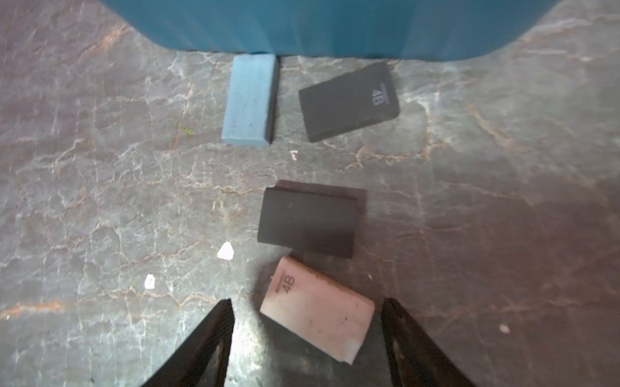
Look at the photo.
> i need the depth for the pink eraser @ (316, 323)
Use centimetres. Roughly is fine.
10
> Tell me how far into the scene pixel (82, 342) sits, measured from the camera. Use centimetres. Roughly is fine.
13
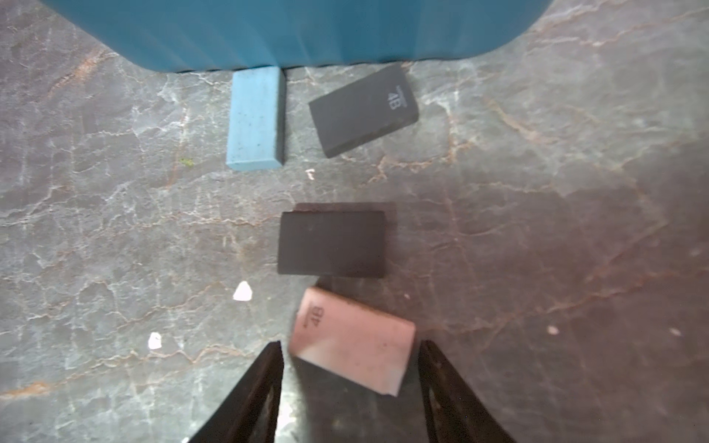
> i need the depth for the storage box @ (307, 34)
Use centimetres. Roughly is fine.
10
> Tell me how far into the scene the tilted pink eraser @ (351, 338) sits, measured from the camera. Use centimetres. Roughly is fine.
9
